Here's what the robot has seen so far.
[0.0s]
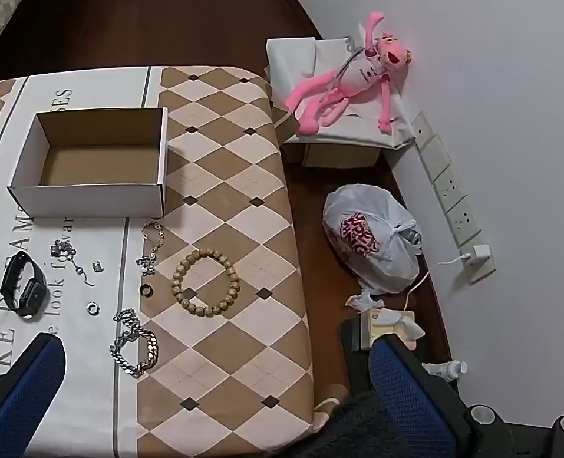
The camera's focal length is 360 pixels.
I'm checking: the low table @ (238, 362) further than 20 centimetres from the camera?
yes
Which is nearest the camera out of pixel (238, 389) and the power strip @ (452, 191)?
pixel (238, 389)
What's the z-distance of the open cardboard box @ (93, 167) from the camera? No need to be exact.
~43 centimetres
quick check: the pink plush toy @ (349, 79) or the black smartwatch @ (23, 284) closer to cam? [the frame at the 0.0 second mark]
the black smartwatch
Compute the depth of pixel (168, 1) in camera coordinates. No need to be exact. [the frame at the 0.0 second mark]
~145 centimetres
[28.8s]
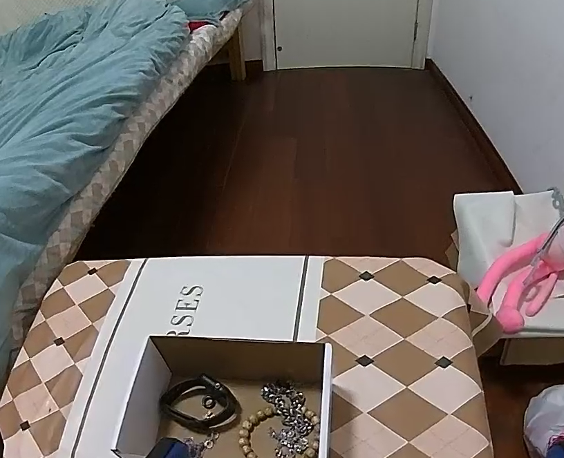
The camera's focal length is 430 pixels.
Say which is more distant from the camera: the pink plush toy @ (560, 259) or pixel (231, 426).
the pink plush toy @ (560, 259)
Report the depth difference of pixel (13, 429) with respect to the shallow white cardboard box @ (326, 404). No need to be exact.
~8 centimetres
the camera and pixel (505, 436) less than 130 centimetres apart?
yes
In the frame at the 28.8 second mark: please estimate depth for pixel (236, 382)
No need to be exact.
~42 centimetres
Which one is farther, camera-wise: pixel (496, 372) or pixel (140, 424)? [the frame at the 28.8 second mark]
pixel (496, 372)
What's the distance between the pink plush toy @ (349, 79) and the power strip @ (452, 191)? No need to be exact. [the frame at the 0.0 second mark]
~41 centimetres
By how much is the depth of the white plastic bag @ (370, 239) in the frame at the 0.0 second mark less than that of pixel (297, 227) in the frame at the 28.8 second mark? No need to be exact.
51 centimetres
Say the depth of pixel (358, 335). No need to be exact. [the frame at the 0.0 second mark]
~86 centimetres
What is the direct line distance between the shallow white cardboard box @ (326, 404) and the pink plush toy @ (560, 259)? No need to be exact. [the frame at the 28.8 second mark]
~73 centimetres
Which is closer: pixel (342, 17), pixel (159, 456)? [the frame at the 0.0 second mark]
pixel (159, 456)
